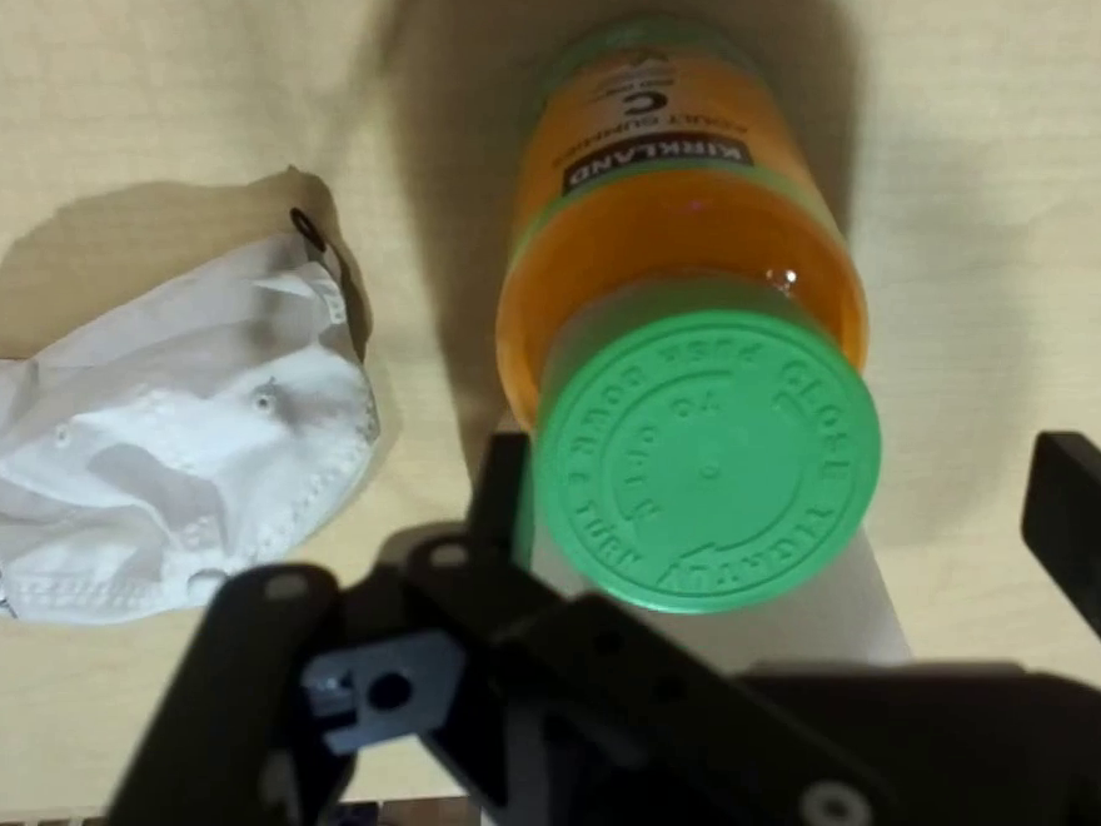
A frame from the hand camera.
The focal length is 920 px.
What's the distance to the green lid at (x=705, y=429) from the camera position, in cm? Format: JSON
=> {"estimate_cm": 18.6}
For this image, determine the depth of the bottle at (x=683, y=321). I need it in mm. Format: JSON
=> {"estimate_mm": 176}
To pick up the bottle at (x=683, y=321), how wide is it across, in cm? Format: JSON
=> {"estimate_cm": 8.9}
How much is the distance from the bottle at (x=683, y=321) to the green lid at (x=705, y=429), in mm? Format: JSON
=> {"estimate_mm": 24}
